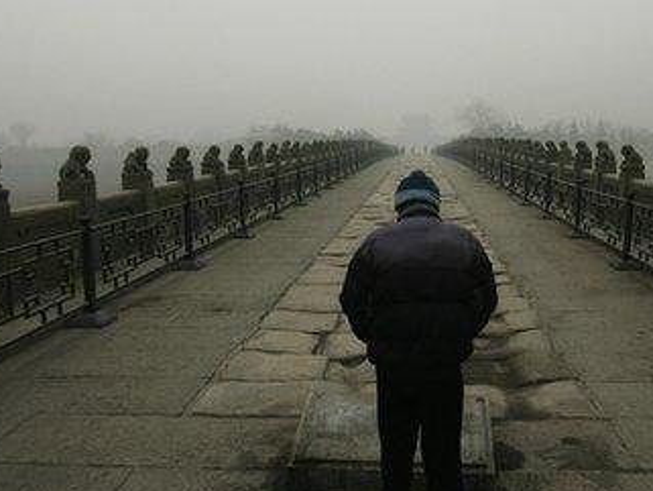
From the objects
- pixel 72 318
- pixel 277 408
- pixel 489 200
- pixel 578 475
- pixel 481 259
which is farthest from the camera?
pixel 489 200

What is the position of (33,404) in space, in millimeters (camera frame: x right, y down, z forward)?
(-2014, 1099, 5201)

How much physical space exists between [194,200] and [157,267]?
2264 mm

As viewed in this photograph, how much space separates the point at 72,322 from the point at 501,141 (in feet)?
72.2

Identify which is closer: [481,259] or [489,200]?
[481,259]

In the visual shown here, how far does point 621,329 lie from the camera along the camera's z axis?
650 cm

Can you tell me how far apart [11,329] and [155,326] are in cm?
125

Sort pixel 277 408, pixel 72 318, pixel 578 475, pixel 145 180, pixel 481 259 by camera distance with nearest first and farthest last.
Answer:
pixel 481 259 < pixel 578 475 < pixel 277 408 < pixel 72 318 < pixel 145 180

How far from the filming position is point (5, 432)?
15.5ft

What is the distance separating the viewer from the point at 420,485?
360 centimetres

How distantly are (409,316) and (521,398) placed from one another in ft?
7.49

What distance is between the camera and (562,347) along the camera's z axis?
6.00 metres

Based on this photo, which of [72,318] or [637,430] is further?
[72,318]

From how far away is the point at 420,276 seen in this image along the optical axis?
2983 mm

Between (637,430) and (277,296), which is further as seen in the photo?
(277,296)

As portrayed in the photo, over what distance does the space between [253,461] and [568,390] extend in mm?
2349

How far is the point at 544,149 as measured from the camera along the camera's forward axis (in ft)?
67.1

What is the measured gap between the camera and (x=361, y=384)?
536cm

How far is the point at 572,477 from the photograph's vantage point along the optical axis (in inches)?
145

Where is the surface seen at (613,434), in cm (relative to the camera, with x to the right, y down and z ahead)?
(177, 117, 419)

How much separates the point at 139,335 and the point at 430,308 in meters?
4.54

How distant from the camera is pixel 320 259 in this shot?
10824 mm

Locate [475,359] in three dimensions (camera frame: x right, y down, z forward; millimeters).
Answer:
(1248, 952, 5789)
